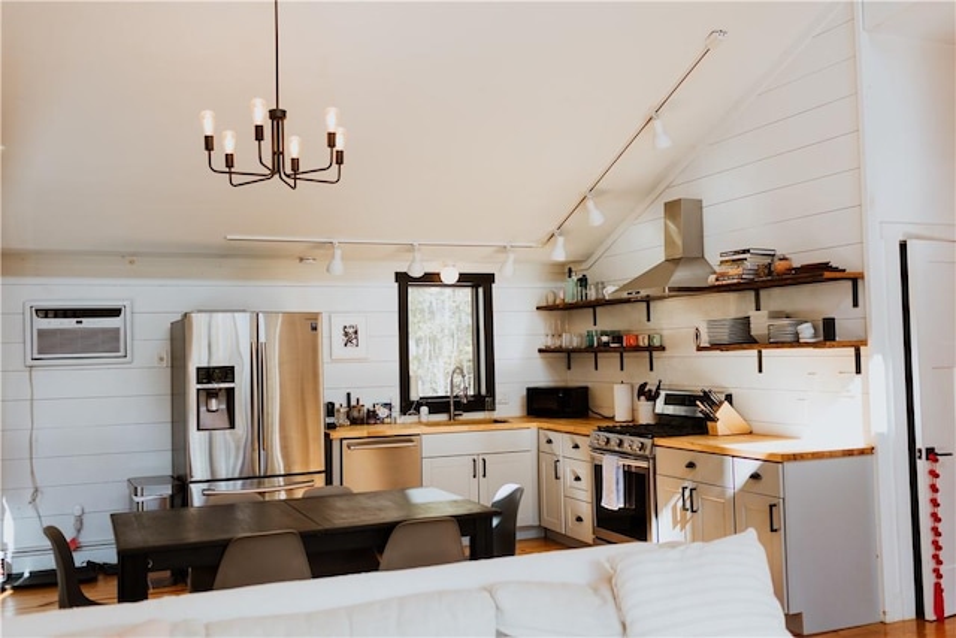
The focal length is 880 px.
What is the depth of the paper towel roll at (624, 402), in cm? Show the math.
Endpoints: (623, 382), (623, 422)
Physical size ~ 28.8 cm
Size in the image = 422 - 382 = 40 px
Depth = focal length * physical size / size in the image = 880 * 28.8 / 40 = 633.6 cm
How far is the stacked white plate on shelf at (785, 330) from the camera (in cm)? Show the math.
Endpoints: (768, 322), (808, 322)
Physical size ~ 21.4 cm
Size in the image = 808 - 768 = 40 px
Depth = focal length * physical size / size in the image = 880 * 21.4 / 40 = 470.8 cm
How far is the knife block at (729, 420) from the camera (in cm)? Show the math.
Endpoints: (706, 425), (750, 425)
Physical size ~ 25.7 cm
Size in the image = 750 - 706 = 44 px
Depth = focal length * physical size / size in the image = 880 * 25.7 / 44 = 514.0 cm
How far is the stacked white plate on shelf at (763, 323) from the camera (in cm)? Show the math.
Endpoints: (748, 315), (787, 315)
Physical size ~ 21.7 cm
Size in the image = 787 - 748 = 39 px
Depth = focal length * physical size / size in the image = 880 * 21.7 / 39 = 489.6 cm
